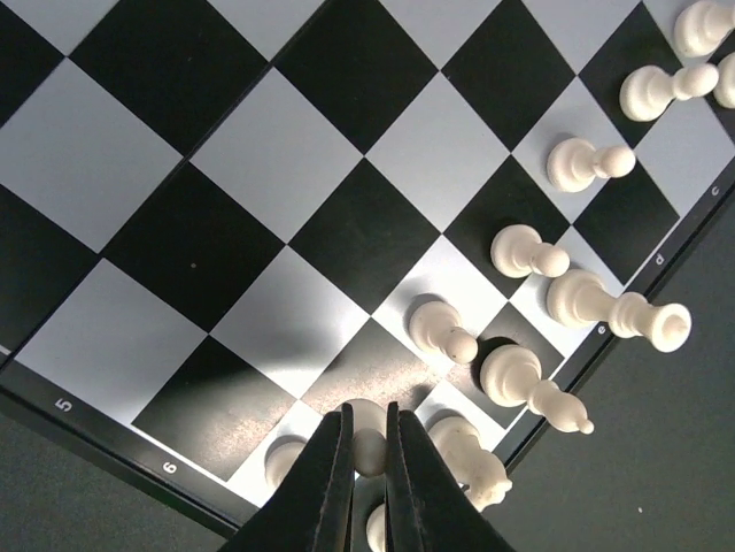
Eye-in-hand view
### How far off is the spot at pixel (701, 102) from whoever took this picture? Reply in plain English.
The depth at the spot at pixel (701, 102) is 14.7 centimetres.

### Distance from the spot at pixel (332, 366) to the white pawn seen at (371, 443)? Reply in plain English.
Straight-line distance, the white pawn seen at (371, 443) to the spot at pixel (332, 366): 4.6 centimetres.

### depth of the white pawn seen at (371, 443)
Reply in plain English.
The depth of the white pawn seen at (371, 443) is 8.6 centimetres.

